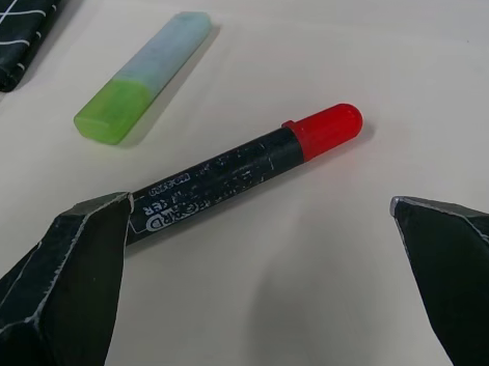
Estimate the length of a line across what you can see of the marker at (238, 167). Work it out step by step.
Actual span: about 1.9 cm
Edges: (230, 150), (248, 189)
Apparent span = sqrt((248 - 230)^2 + (189 - 150)^2) = 43 px
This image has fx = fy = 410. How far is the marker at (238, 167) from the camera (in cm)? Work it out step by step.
Distance = focal length * actual span / apparent span = 410 * 1.9 / 43 = 18.1 cm
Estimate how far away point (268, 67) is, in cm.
23.5
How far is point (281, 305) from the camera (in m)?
0.144
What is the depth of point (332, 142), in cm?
18.5
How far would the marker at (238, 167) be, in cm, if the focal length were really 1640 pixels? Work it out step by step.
Distance = focal length * actual span / apparent span = 1640 * 1.9 / 43 = 72.5 cm
